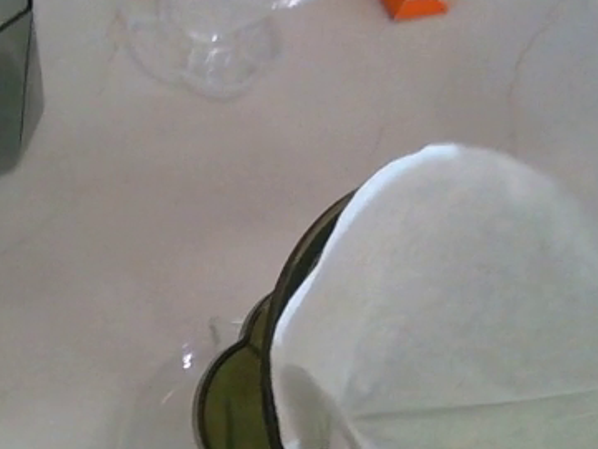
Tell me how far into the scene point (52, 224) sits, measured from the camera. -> 0.31 metres
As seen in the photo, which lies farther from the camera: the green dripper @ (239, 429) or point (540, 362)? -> The green dripper @ (239, 429)
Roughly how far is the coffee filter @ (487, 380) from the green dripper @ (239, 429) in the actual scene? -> 0.08 metres
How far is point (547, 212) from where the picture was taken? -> 0.15 metres
